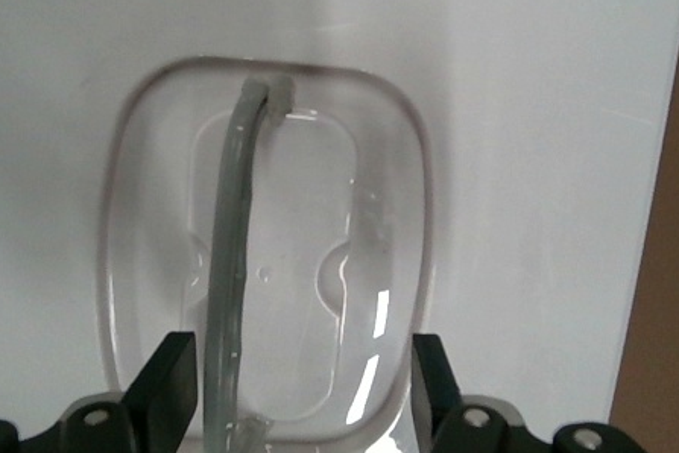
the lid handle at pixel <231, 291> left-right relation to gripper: left
